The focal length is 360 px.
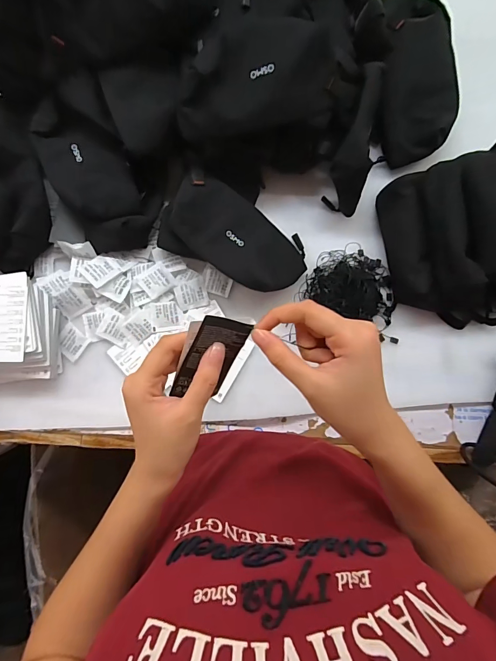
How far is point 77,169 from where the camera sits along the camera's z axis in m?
0.435

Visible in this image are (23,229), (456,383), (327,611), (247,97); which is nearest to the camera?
(327,611)

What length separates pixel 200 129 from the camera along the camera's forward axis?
399 mm

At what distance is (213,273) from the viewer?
47.8 centimetres

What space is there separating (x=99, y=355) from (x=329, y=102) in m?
0.425

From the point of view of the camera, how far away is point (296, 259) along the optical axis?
469 millimetres

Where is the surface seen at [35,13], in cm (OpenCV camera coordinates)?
(-22.2, -33.3, 36.0)

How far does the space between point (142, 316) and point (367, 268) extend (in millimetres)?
311

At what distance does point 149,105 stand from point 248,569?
474 mm

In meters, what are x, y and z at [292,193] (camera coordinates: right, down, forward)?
(0.062, -0.191, 0.494)

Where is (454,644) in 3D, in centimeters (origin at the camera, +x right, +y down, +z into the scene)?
(11.0, 16.7, 19.7)

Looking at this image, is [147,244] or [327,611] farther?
[147,244]

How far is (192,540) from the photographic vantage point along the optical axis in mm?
256

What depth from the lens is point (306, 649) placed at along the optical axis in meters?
0.198

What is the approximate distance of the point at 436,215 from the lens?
1.408 feet

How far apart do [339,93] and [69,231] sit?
1.257ft

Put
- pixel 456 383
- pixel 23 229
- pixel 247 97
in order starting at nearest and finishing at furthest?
pixel 247 97
pixel 23 229
pixel 456 383

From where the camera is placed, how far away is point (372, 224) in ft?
1.617

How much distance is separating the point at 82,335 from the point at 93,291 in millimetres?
60

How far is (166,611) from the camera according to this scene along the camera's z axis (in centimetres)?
21.0

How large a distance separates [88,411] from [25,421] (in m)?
0.080

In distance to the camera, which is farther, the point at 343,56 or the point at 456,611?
the point at 343,56

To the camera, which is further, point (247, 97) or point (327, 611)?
point (247, 97)
